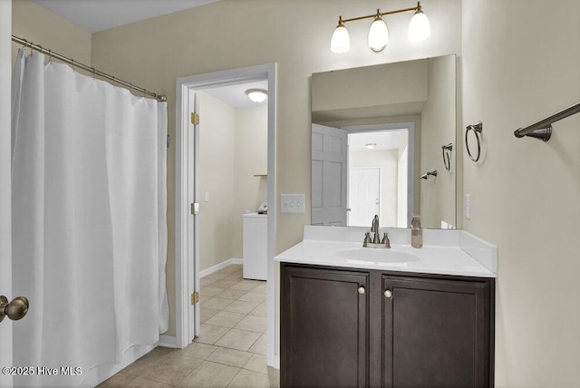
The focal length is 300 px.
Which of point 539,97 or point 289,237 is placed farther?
point 289,237

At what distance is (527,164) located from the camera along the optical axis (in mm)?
931

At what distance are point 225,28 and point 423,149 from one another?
160 centimetres

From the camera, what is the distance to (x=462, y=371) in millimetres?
1165

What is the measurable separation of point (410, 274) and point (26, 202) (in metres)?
1.76

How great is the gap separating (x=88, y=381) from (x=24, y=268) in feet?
2.70

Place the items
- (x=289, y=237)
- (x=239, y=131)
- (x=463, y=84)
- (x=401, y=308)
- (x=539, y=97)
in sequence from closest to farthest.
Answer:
(x=539, y=97), (x=401, y=308), (x=463, y=84), (x=289, y=237), (x=239, y=131)

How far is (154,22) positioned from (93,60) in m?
0.66

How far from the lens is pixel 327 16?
6.27ft

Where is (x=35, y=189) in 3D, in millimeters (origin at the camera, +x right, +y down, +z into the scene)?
(-1189, -19, 1406)

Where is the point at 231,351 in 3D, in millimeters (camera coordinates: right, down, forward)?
(-427, 1149, 2197)

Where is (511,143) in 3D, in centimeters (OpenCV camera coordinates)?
(78, -18, 105)

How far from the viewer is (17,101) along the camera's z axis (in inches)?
56.4

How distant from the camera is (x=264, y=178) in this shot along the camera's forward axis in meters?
4.76

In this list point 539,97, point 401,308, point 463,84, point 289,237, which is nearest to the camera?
point 539,97

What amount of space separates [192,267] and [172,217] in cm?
43

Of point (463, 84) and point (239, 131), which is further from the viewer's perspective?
point (239, 131)

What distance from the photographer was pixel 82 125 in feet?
5.47

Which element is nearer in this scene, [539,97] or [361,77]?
[539,97]

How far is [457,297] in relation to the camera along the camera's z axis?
119cm

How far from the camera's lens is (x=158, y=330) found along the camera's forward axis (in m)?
2.13

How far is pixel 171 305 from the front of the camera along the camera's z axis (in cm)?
230

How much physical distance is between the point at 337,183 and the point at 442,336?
3.39 feet
